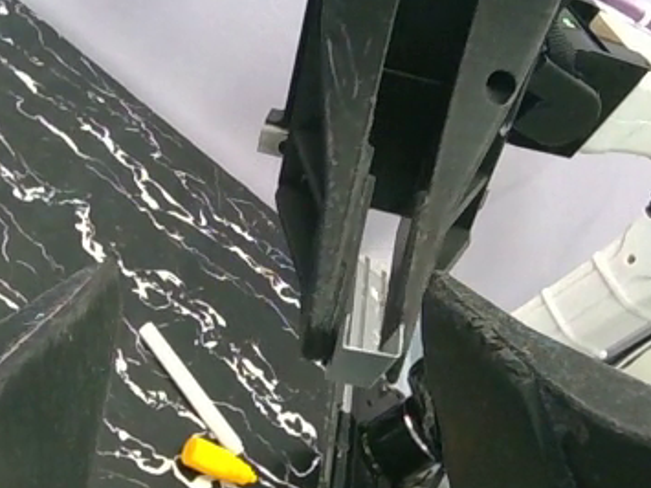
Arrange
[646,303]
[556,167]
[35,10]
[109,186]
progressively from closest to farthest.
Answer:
[646,303]
[109,186]
[35,10]
[556,167]

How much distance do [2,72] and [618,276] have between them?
21.55 inches

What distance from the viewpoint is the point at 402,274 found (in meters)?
0.19

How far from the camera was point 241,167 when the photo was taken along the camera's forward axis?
2.756 ft

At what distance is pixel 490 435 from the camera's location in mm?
102

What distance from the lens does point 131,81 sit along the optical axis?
0.80 metres

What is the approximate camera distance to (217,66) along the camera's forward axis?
2.586ft

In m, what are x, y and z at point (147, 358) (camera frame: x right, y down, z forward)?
(-0.139, 0.089, 0.559)

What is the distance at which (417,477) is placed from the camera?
658 millimetres

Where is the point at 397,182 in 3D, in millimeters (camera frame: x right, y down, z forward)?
(23, -20, 232)

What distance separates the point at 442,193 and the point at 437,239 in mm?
12

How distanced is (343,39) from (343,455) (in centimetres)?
51.7

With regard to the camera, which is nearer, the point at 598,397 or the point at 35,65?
the point at 598,397

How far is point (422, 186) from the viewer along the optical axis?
194 mm

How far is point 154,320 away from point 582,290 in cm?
33.4

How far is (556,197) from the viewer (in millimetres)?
851

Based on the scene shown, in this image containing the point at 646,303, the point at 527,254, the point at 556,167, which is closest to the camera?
the point at 646,303

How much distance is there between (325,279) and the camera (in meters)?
0.18

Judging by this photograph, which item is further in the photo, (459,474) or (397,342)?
(397,342)

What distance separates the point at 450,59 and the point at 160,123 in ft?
2.00

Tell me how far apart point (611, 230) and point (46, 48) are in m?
0.66

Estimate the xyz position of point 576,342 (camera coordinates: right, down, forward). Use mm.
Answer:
(187, 72, 556)

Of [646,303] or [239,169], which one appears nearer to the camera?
[646,303]
